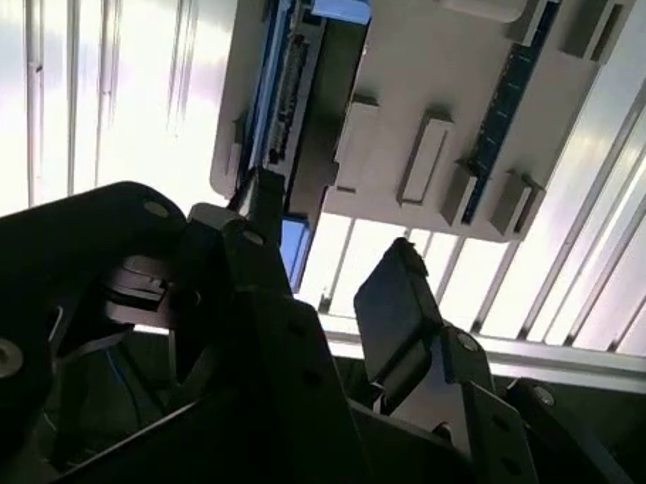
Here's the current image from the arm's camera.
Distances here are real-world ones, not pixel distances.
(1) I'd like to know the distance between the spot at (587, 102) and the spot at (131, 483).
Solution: Just about 36 centimeters.
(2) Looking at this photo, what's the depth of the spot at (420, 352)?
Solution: 12 centimeters or so.
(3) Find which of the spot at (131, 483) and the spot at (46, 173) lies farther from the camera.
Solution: The spot at (46, 173), I'd say.
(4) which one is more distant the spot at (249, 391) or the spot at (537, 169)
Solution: The more distant is the spot at (537, 169).
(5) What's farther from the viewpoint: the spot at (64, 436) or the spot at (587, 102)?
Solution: The spot at (64, 436) is further.
